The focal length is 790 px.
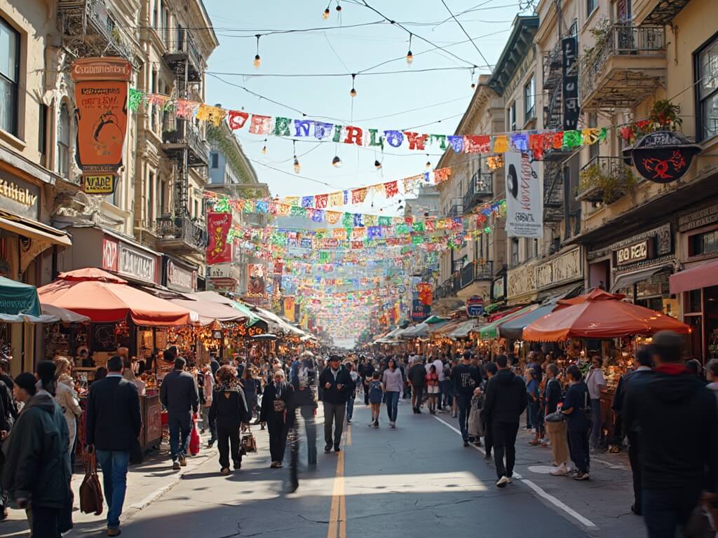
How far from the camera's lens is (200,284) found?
38625 millimetres

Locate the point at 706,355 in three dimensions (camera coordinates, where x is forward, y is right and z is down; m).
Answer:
(16.31, 7.18, 1.79)

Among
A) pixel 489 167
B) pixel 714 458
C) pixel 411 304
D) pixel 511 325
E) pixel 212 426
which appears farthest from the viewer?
pixel 411 304

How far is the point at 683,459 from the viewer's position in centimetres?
536

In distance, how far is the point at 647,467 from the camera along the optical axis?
18.0ft

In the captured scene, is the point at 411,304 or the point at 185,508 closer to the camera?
the point at 185,508

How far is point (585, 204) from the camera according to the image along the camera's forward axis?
24.5m

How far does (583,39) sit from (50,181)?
52.7 feet

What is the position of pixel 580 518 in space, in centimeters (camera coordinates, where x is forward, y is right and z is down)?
(890, 250, 282)

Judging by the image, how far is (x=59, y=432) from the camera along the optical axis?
21.9 ft

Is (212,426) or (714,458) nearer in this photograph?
(714,458)

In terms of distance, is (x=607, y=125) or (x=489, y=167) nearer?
(x=607, y=125)

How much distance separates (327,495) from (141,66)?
20616 mm

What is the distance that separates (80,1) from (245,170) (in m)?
44.5

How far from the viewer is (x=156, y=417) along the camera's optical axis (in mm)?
14672

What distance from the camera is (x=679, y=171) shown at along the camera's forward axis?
52.4ft

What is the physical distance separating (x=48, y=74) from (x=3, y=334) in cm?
615

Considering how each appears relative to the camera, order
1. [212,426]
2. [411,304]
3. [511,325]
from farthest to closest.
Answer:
1. [411,304]
2. [511,325]
3. [212,426]

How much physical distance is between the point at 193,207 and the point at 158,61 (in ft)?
31.0

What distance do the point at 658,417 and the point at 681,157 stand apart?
11838 millimetres

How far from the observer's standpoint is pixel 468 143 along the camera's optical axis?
68.3 feet

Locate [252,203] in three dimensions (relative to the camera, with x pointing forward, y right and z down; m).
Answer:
(30.67, -4.16, -2.55)

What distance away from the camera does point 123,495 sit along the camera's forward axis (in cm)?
855
